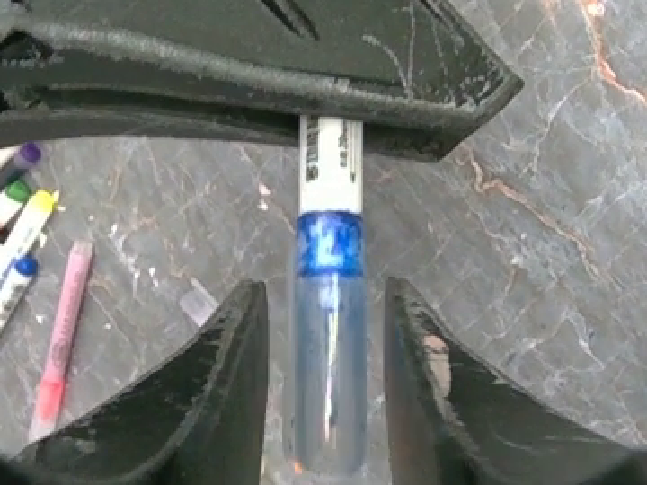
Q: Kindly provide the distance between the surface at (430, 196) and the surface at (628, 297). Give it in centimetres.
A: Best guess: 9.0 cm.
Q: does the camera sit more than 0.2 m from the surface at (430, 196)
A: Yes
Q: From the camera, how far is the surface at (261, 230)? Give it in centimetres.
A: I'd estimate 37.2 cm.
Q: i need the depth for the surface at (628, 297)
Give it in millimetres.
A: The depth is 308 mm.
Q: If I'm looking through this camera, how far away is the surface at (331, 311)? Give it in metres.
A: It's about 0.127 m away.
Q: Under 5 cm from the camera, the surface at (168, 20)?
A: No
